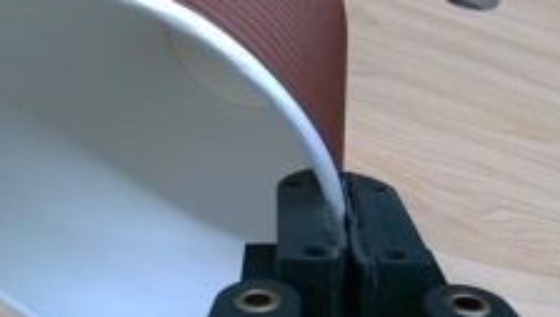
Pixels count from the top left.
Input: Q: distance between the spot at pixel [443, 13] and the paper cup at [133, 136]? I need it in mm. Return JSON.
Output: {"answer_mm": 311}
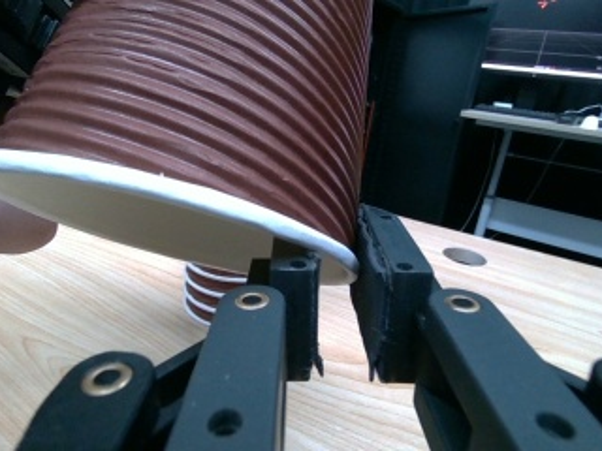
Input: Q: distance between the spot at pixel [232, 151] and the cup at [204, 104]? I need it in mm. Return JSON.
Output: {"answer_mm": 10}
